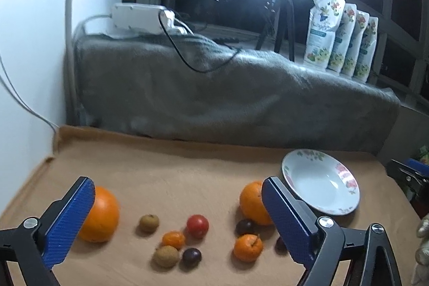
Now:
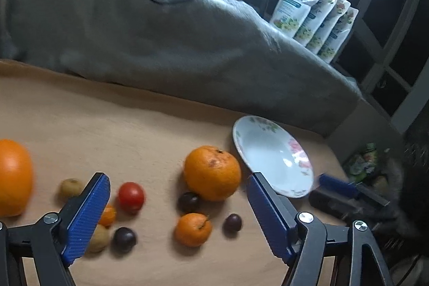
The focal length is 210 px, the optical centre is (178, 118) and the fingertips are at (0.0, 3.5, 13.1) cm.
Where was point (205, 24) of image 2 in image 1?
[242, 80]
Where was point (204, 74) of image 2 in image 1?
[250, 122]
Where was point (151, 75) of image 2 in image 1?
[207, 129]
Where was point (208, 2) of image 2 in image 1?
[241, 61]
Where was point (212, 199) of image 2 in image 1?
[264, 223]
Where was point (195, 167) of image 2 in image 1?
[247, 198]
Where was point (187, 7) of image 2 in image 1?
[225, 69]
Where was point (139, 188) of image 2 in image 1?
[203, 218]
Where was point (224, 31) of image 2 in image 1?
[260, 82]
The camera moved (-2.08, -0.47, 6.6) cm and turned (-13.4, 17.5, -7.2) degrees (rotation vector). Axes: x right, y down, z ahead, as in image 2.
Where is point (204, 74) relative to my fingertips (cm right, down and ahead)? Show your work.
In image 1: (250, 122)
Lens distortion: too large to triangulate
Depth by eye ≈ 31.6 cm
Right of the camera ≈ 3.9 cm
Down from the camera ≈ -6.8 cm
Offset = (right, down, depth) - fingertips = (3.9, -6.8, 31.6) - (0.0, 3.5, 13.1) = (3.9, -10.3, 18.5) cm
Between the fingers? no
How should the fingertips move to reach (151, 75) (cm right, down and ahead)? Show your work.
In image 1: (207, 129)
Lens distortion: small
Corrected for the turn = (207, 129) rotated by (13.4, -17.5, 7.2) degrees = (144, 79)
Parallax in x = 144 - 151 = -7 px, too small to triangulate
Depth by eye ≈ 30.5 cm
Right of the camera ≈ -4.0 cm
Down from the camera ≈ -6.4 cm
Offset = (right, down, depth) - fingertips = (-4.0, -6.4, 30.5) - (0.0, 3.5, 13.1) = (-4.0, -9.9, 17.4) cm
Between the fingers? no
